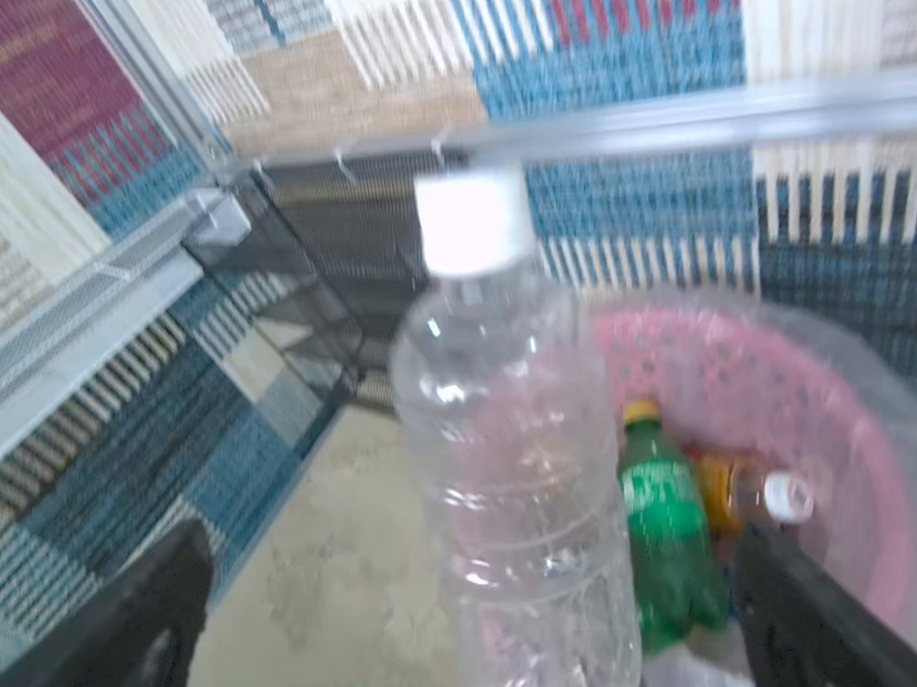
Determine, in the wrist camera frame, whether the TCP must shift up or down to point straight at the green bottle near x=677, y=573. -> down
How far is the pink perforated bin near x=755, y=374 from my fingertips? -> around 35.3 cm
how far forward along the tool axis is the green bottle relative to the finger tips -> around 17.0 cm
The green bottle is on the left or the right of the end effector? -> right
